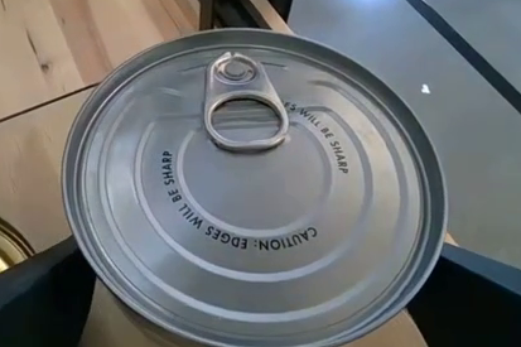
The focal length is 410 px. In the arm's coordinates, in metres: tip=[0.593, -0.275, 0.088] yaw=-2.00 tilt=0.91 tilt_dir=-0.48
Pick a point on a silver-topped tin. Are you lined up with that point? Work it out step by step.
Silver-topped tin: at (254, 191)
Where the gripper would land, going straight down: (249, 247)
Error right in the image ≈ -0.002 m
Error up in the image ≈ 0.004 m
Image right, in the arm's axes = (cos(yaw), sin(yaw)) = (cos(-2.00), sin(-2.00)) = (-0.416, -0.909)
Image up, in the arm's axes = (-sin(yaw), cos(yaw)) = (0.909, -0.416)
Move = error right · image right + error up · image up = -0.002 · (-0.416, -0.909) + 0.004 · (0.909, -0.416) = (0.004, 0.000) m
New position = tip + move = (0.593, -0.275) + (0.004, 0.000) = (0.597, -0.275) m
Distance to move = √(0.004² + 0.000²) = 0.004 m
Lined up (within 0.02 m)? 0.004 < 0.02, so yes
